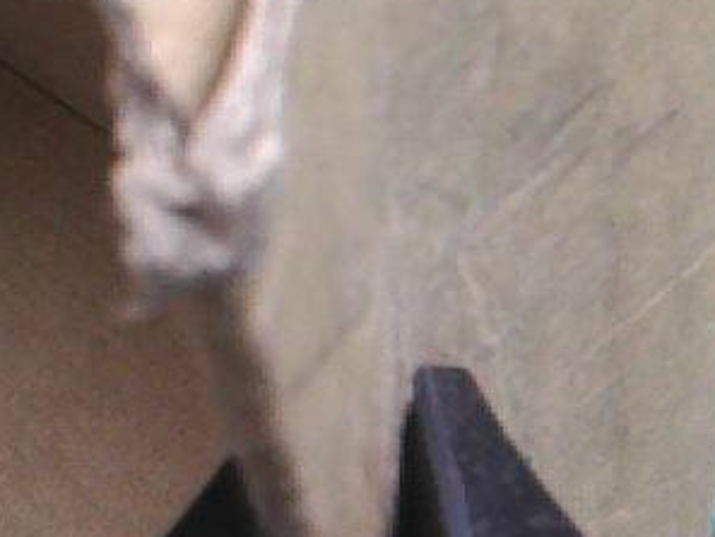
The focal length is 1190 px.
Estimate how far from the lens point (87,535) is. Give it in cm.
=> 23.2
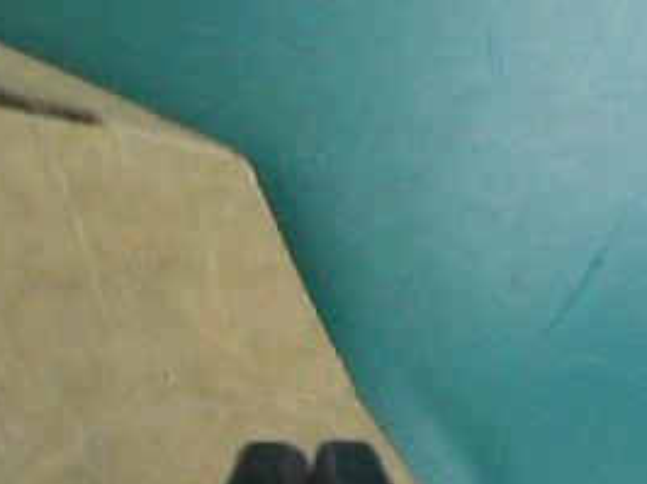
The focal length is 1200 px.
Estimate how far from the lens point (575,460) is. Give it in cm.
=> 27.1
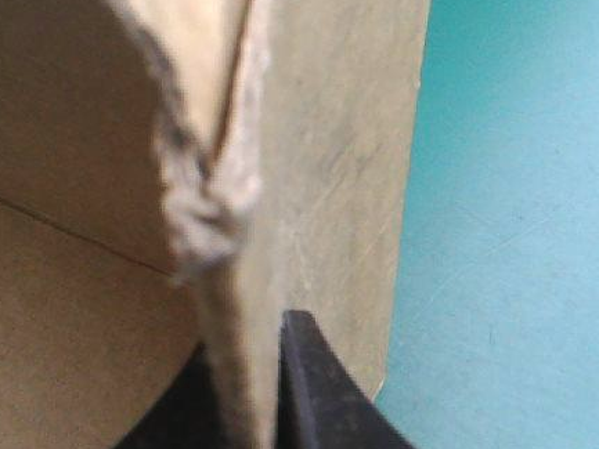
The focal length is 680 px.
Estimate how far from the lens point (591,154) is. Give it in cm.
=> 31.5
